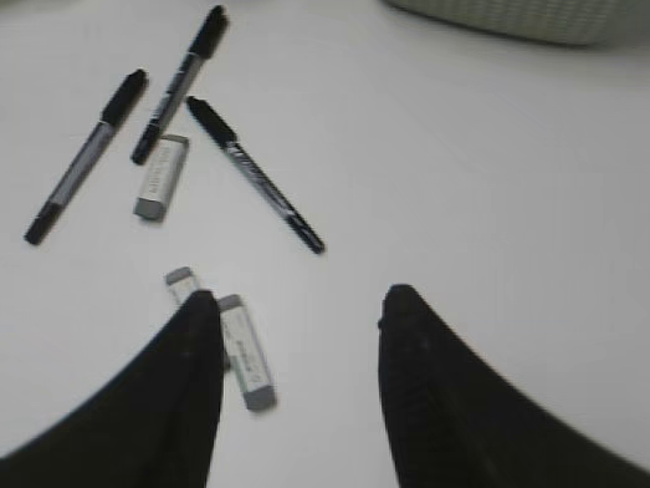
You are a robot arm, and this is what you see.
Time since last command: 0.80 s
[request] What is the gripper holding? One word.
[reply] Nothing
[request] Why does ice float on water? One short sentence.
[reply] Ice floats because it is less dense than liquid water.
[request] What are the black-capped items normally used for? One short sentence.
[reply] They are normally used for writing or drawing.
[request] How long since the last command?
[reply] 0.80 seconds
[request] Are the camera and the eraser at (245, 352) separated by more than 0.5 m?
[reply] no
[request] how far away is the pens at (247, 169) from the eraser at (245, 352)
[reply] around 0.115 m
[request] The pens at (247, 169) are how far from the camera?
[reply] around 0.375 m
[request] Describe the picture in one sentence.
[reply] Three black-capped markers and three small grey and white blocks that look like erasers lie on a white surface, with dark gripper fingers in front and part of a grey-green object at the top.
